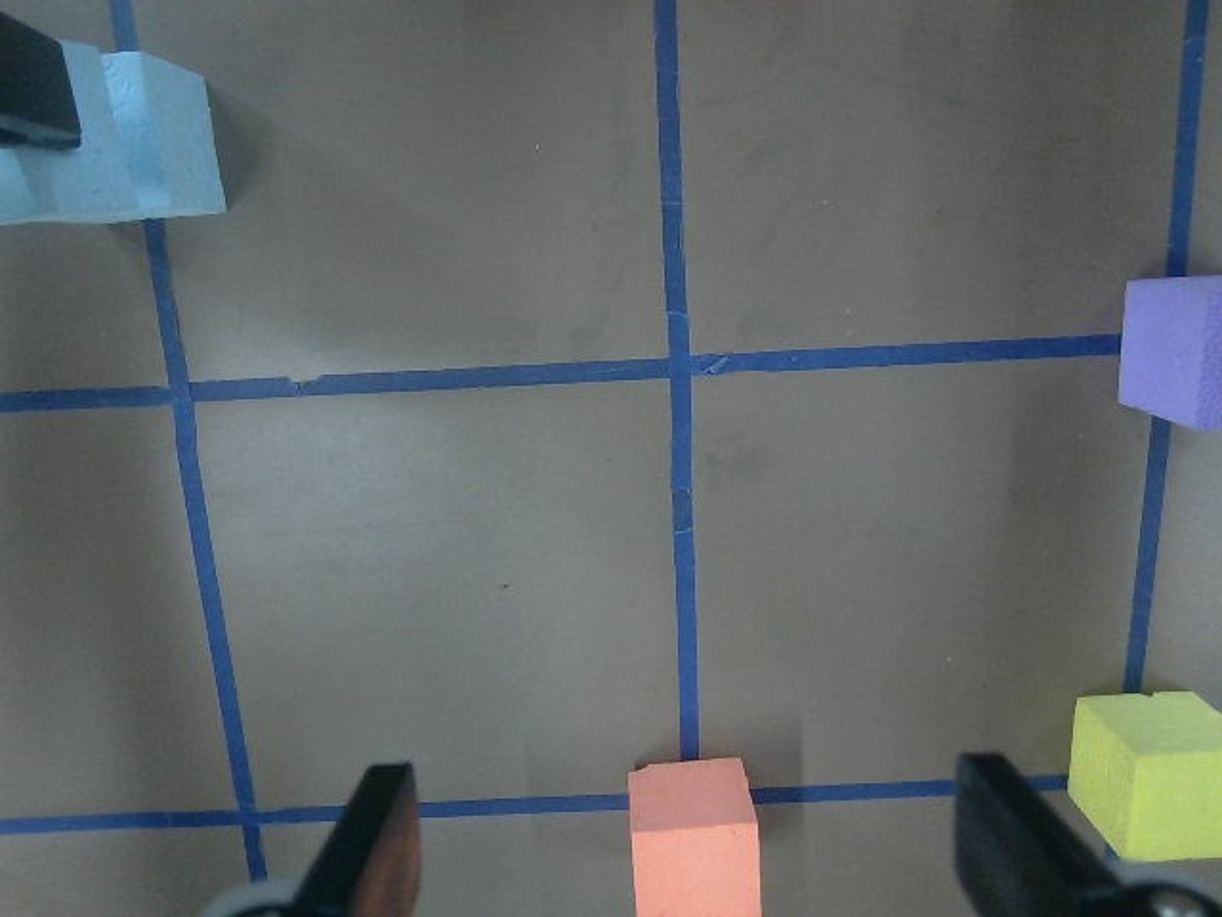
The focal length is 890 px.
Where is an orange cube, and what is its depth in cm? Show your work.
Position in the image: (690, 810)
Opposite edges: (633, 842), (757, 836)
Span in pixels = sqrt((757 - 633)**2 + (842 - 836)**2) = 124 px
Physical span ~ 6.0 cm
Distance = focal length * physical span / span in pixels = 890 * 6.0 / 124 = 43.1 cm
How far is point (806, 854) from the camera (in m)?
0.50
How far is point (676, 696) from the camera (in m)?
0.48
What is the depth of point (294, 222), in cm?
41.9
